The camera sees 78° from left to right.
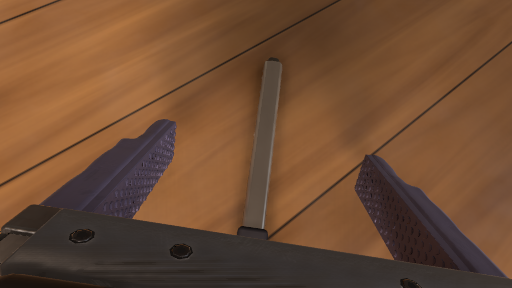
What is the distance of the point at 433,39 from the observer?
0.271 metres

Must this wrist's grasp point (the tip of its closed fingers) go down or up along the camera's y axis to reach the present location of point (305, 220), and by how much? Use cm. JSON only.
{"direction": "down", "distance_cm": 4.1}

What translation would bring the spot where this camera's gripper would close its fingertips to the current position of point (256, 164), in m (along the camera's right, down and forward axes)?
(-0.007, 0.006, 0.013)

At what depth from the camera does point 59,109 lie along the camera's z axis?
0.688 ft

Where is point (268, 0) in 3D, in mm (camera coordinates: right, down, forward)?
(11, -123, 269)

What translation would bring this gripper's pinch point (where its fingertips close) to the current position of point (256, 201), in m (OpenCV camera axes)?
(-0.007, 0.027, 0.003)

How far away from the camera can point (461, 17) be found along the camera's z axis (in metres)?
0.285

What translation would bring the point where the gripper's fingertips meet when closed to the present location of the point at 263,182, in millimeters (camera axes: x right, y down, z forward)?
(-3, 16, 9)

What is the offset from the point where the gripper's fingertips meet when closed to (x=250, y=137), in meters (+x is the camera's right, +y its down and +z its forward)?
(-0.011, -0.012, 0.031)

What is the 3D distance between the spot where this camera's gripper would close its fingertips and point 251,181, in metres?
0.020

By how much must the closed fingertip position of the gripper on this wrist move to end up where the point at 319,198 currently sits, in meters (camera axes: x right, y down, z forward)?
(0.034, 0.028, 0.019)

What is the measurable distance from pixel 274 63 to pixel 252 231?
0.122 metres

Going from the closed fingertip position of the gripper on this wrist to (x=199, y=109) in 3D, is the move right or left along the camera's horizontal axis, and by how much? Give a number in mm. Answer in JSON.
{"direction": "left", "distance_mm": 47}

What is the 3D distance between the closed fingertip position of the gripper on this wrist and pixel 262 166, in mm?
15

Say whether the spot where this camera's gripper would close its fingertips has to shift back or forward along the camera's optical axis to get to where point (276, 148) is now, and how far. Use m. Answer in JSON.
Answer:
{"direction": "forward", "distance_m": 0.030}

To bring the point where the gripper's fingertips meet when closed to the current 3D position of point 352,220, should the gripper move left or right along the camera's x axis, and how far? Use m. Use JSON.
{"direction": "right", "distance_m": 0.054}

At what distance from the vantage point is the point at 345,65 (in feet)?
0.819

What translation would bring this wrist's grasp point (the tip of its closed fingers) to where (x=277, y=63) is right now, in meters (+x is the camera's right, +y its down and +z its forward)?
(0.009, -0.067, 0.046)
